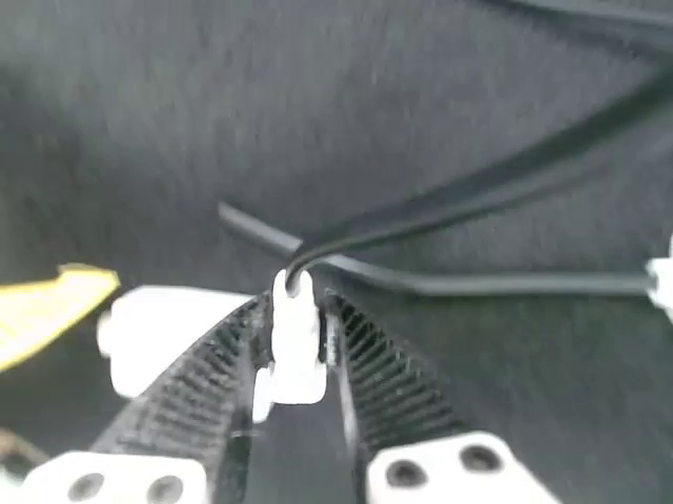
- distance from camera to the point at 256,352: 112 mm
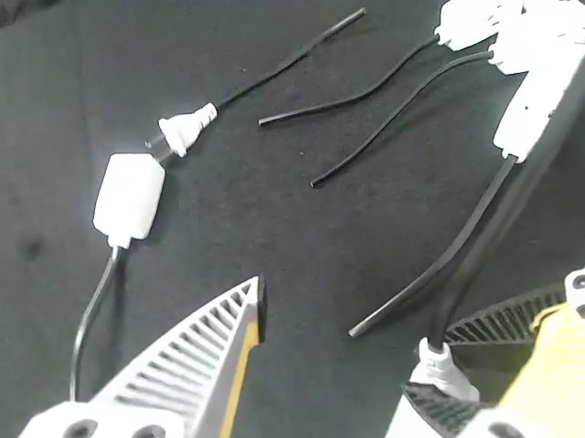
- distance from camera to the point at 281,45: 293 mm
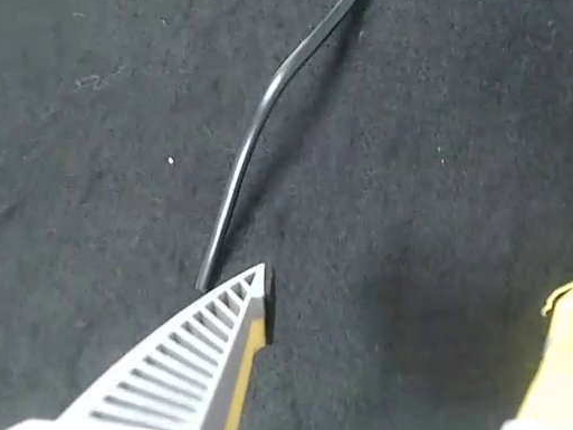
- distance from camera to the point at 170,54: 195 mm
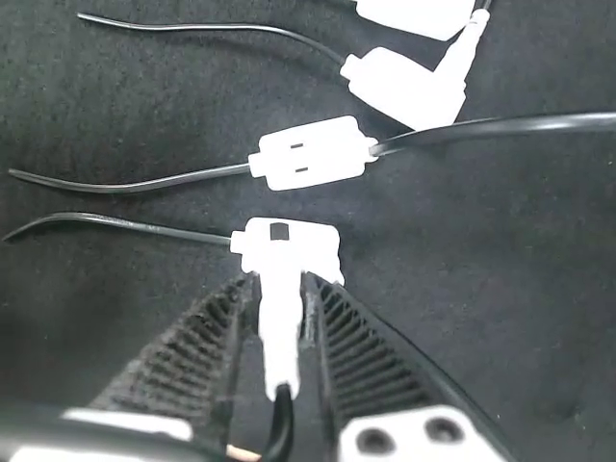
- distance from camera to the point at 147,151: 229 mm
